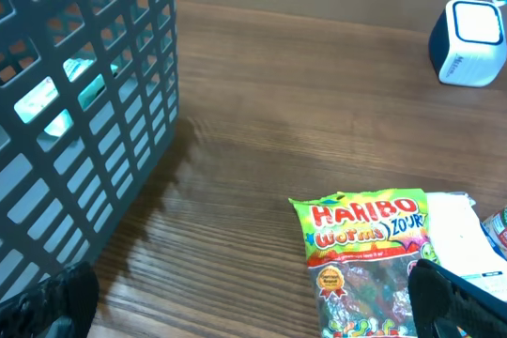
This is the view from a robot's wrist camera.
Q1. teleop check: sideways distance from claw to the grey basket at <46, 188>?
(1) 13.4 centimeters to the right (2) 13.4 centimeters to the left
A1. 2

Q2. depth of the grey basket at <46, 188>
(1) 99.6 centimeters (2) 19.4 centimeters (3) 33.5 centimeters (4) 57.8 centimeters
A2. 2

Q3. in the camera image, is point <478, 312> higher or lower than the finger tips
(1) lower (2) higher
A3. 1

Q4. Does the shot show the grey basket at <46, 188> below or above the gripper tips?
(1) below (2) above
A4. 2

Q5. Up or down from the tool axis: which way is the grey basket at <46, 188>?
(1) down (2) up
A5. 1

